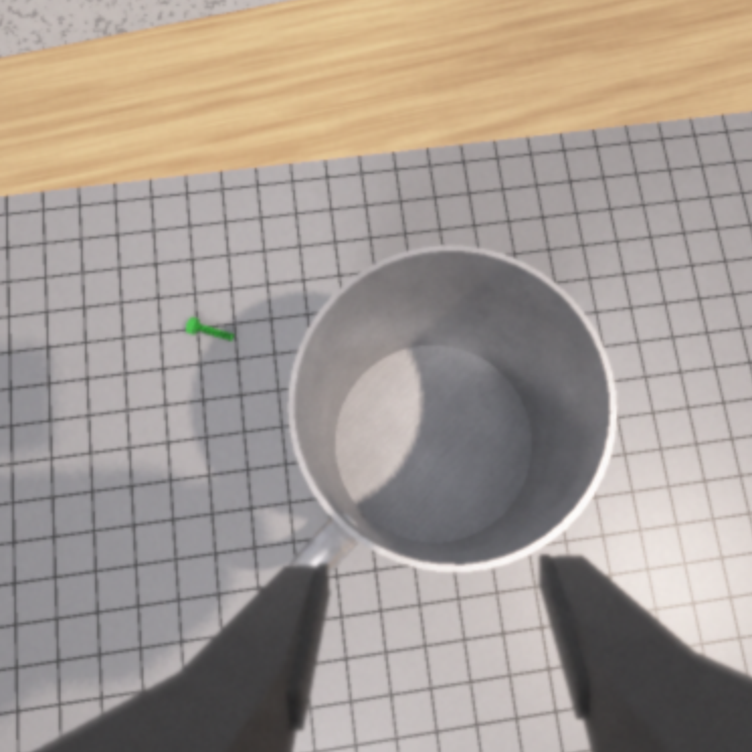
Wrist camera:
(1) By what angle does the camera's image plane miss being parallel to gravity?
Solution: 79°
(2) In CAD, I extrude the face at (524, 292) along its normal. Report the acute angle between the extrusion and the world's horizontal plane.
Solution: 1°
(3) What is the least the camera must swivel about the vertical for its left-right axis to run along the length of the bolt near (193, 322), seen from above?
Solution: 17°
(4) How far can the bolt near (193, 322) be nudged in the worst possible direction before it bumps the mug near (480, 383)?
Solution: 5.4 cm
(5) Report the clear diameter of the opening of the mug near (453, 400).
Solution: 8.5 cm
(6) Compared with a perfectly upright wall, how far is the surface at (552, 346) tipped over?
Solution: 1°
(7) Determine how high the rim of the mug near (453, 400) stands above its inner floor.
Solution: 11.0 cm
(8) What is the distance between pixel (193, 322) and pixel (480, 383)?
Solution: 12.4 cm
